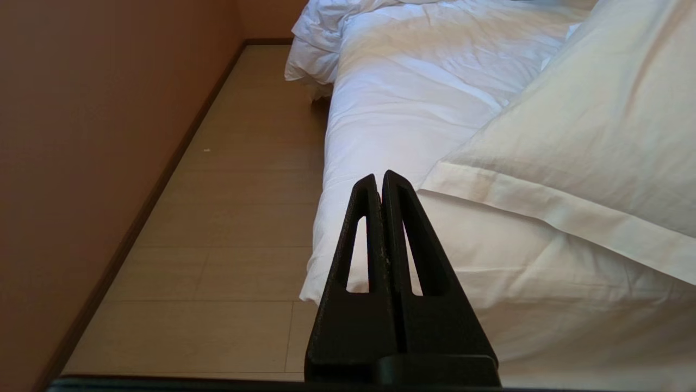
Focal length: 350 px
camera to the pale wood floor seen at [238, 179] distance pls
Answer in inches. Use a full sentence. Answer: The pale wood floor seen at [238, 179] lies at roughly 57.5 inches from the camera.
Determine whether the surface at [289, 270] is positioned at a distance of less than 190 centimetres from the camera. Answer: Yep
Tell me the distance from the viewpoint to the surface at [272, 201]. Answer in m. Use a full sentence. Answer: The surface at [272, 201] lies at roughly 1.362 metres from the camera.
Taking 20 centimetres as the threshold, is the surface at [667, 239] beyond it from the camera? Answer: Yep
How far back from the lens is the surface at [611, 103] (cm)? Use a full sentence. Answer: From the viewpoint of this photo, the surface at [611, 103] is 38.1 centimetres away.
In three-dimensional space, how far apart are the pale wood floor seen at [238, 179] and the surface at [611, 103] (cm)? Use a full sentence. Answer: The actual distance between the pale wood floor seen at [238, 179] and the surface at [611, 103] is close to 130.6 centimetres.
